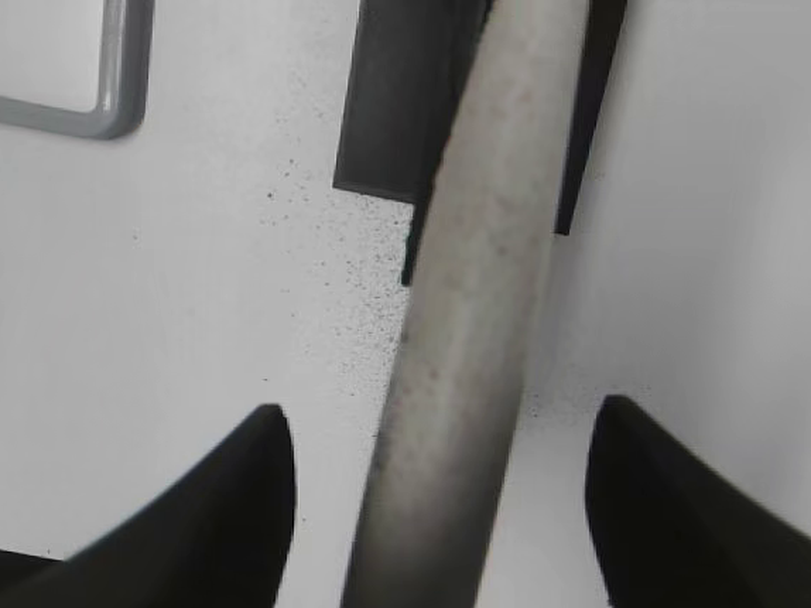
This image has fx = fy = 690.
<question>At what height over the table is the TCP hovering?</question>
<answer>12cm</answer>
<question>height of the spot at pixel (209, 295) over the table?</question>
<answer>0cm</answer>
